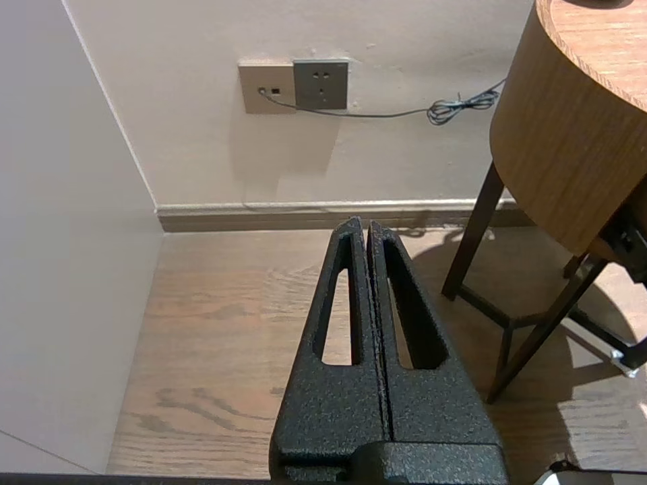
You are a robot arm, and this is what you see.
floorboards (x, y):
(220,323)
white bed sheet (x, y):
Can't see any white bed sheet.
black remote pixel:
No black remote visible.
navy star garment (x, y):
Not visible.
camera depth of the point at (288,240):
897 millimetres.
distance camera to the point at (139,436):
661 millimetres.
